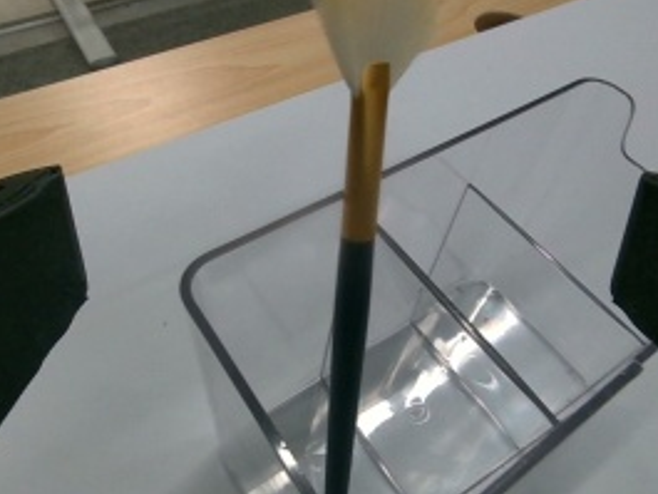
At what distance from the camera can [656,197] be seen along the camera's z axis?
82mm

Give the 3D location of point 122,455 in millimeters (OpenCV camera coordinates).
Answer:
(-67, 68, 174)

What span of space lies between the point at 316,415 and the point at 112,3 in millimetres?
1580

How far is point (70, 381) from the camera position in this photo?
18.7 centimetres

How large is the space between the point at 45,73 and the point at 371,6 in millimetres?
1386

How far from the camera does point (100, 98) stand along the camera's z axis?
1.014 ft

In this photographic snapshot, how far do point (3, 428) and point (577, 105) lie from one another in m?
0.204

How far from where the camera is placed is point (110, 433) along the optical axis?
178 mm

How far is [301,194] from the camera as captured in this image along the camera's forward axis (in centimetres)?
25.2

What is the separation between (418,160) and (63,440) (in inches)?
5.72

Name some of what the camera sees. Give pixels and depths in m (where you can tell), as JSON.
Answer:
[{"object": "make-up brush", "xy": [348, 323], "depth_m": 0.119}, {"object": "clear plastic organizer", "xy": [212, 336]}]

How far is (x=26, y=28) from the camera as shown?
4.402 feet

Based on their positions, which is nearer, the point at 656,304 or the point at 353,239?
the point at 656,304

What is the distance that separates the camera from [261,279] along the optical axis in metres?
0.117

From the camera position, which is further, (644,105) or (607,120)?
(644,105)

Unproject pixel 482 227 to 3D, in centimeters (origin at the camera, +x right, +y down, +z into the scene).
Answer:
(4.3, -0.6, 15.3)

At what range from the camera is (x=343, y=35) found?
9.6 centimetres

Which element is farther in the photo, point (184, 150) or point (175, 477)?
point (184, 150)
